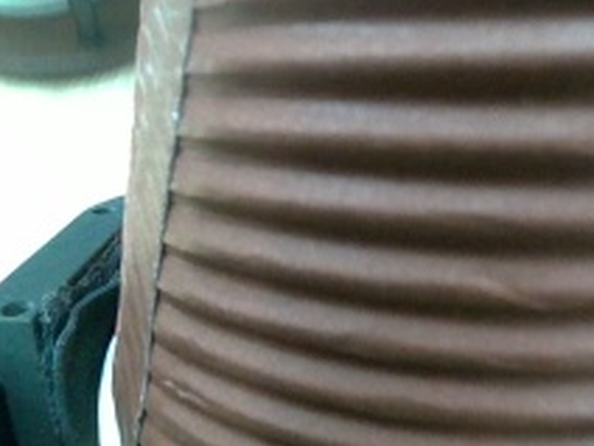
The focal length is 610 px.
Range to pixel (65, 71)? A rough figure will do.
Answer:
About 8 in.
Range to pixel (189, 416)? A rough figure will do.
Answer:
About 2 in.
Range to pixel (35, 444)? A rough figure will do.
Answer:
About 3 in.
